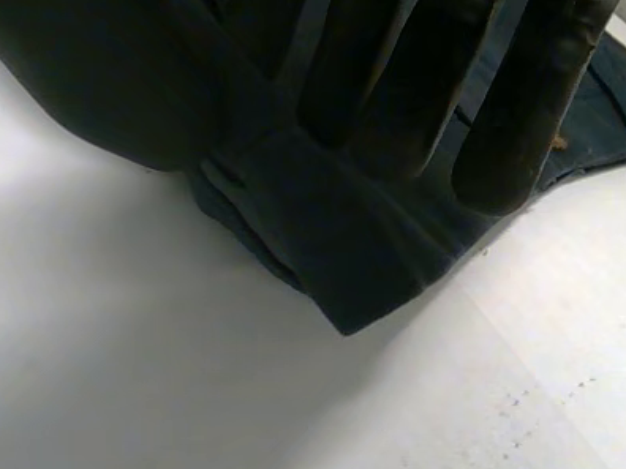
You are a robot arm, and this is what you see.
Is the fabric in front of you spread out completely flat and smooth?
No, it looks creased and layered rather than completely flat.
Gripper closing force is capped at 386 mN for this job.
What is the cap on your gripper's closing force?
The closing force is capped at 386 mN.
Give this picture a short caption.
Dark gripper fingers reaching over a dark blue garment or cloth on a white table.
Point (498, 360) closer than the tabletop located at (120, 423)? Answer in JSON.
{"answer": false}
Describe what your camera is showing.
Dark gripper fingers hover over a piece of dark blue fabric lying on a white surface with a few small specks on it.
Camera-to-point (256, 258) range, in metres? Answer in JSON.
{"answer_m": 0.153}
